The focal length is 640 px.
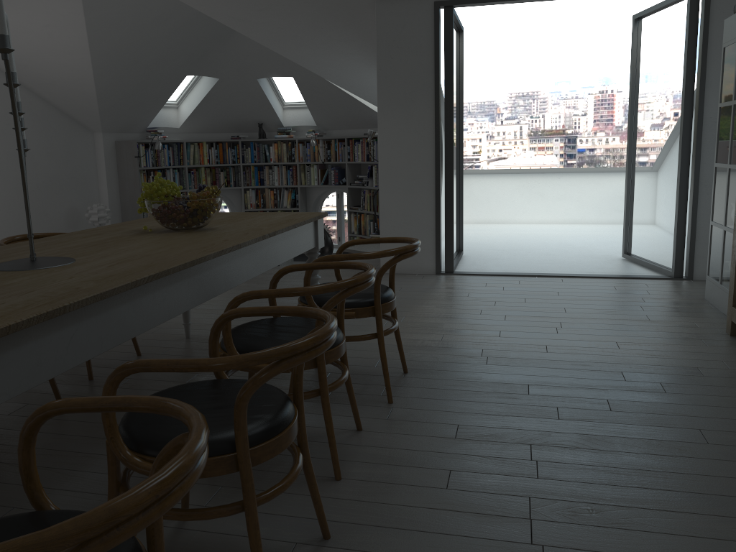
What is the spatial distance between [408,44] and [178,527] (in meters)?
4.62

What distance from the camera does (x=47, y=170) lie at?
8129 millimetres

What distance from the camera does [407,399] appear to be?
299 centimetres

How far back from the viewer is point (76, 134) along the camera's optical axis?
864cm

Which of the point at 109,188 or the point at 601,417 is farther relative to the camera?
the point at 109,188

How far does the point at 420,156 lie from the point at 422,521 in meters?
4.15

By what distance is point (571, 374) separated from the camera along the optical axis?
3.26 m

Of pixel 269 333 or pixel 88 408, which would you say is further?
pixel 269 333

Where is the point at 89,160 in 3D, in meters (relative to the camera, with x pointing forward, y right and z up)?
(8.91, -3.90, 1.35)

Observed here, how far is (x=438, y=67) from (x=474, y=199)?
13.8ft

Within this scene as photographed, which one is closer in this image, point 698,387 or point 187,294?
point 187,294

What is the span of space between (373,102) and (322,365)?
5711 mm

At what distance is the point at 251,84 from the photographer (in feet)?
31.6

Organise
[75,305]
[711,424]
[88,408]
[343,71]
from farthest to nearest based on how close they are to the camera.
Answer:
[343,71]
[711,424]
[75,305]
[88,408]

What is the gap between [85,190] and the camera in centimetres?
883

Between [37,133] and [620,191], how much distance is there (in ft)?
25.7

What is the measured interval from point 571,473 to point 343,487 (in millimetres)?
821

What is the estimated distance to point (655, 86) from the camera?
27.3 m

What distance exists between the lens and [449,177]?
576 cm

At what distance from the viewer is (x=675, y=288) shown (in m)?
5.11

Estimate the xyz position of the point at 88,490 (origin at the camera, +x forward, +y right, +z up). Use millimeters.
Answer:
(2250, -988, -825)

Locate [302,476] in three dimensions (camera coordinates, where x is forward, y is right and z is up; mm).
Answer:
(2308, -238, -797)

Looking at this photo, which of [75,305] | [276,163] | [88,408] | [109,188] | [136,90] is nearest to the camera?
[88,408]
